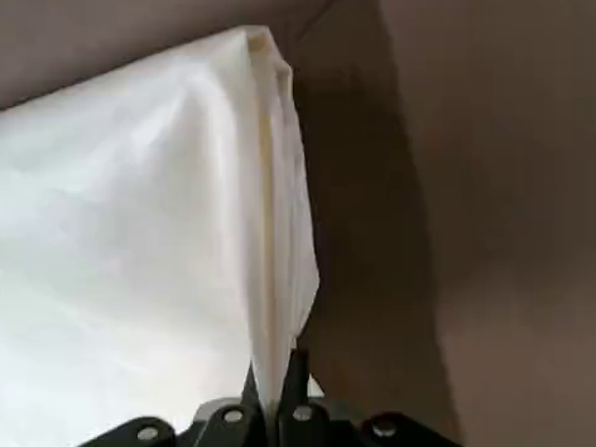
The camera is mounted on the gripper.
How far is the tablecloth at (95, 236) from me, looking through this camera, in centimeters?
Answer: 16.5 cm
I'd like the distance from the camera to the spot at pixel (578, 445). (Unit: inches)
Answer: 6.3 in
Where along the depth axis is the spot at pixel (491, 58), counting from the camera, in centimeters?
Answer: 11.4 cm
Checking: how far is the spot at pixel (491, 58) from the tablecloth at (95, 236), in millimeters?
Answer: 133 mm
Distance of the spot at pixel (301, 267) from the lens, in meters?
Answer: 0.144 m
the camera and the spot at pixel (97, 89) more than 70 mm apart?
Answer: yes
